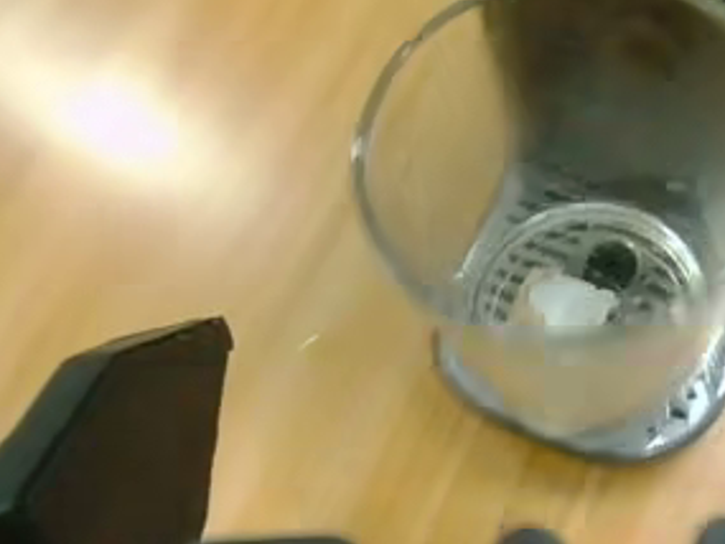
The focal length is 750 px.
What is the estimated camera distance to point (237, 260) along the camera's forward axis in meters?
0.267

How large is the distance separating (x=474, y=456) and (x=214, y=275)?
10.8 cm

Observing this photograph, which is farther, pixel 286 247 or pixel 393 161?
pixel 286 247

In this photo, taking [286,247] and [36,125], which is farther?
[36,125]

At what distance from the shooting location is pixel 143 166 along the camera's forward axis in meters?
0.295

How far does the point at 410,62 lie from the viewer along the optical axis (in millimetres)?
134

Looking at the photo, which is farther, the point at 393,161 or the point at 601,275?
the point at 601,275

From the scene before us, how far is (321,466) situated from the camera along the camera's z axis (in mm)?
227

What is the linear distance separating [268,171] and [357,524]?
0.127 meters

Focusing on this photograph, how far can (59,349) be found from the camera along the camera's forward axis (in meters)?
0.272

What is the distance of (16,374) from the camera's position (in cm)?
27.2

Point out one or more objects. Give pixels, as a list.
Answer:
- glass [581,202]

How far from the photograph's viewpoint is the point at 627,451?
0.177 m

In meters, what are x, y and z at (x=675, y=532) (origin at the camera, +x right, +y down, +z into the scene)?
(0.084, 0.070, 0.188)

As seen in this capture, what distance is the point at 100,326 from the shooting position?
0.271m

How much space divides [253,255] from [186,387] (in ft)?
0.510

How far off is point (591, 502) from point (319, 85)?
0.176 m

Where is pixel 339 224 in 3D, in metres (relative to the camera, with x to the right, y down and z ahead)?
(-0.007, -0.015, 0.262)
